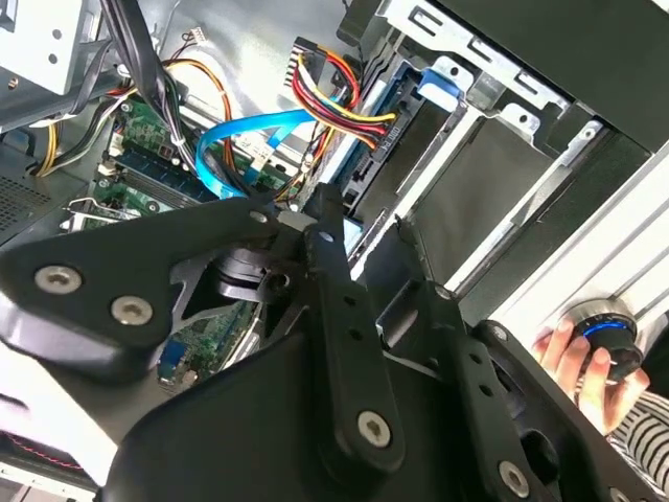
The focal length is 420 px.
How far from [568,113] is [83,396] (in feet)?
0.585

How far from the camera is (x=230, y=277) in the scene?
10.3cm

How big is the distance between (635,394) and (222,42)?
0.495 m

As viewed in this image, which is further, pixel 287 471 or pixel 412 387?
pixel 412 387

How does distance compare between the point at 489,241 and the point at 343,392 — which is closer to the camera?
the point at 343,392

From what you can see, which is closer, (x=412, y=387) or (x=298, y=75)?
(x=412, y=387)

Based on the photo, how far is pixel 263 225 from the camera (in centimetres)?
10.8

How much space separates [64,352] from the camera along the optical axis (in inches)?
2.42

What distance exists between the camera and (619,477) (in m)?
0.080

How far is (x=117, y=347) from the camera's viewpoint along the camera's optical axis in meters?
0.061

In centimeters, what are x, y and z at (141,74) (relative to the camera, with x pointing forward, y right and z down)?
(21.1, -9.8, -8.9)

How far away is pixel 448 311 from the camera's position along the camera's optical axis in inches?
4.50

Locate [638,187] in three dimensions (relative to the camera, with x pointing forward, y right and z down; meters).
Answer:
(0.349, 0.260, -0.052)

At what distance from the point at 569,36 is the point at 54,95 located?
0.818 ft

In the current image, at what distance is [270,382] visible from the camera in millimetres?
71

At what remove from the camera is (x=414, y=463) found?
68mm

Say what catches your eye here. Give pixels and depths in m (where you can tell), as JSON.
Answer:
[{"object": "blue wire", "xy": [206, 154]}, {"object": "blue-lit knob", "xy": [600, 320], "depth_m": 0.395}]

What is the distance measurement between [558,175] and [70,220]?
0.351 metres
